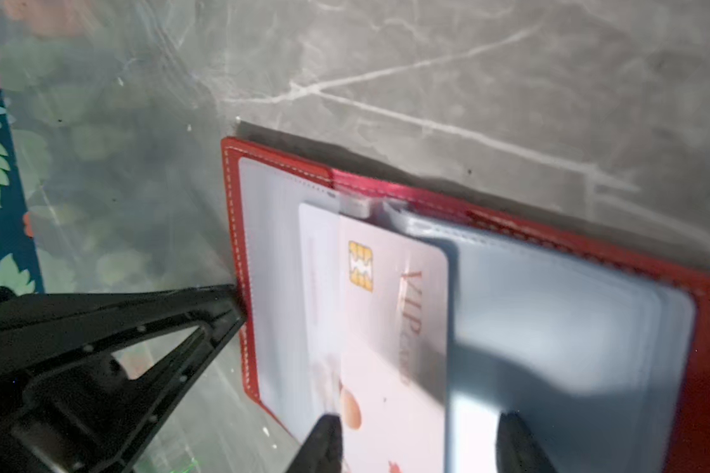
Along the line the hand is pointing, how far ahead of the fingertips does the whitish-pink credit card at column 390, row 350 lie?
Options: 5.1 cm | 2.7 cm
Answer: 2.7 cm
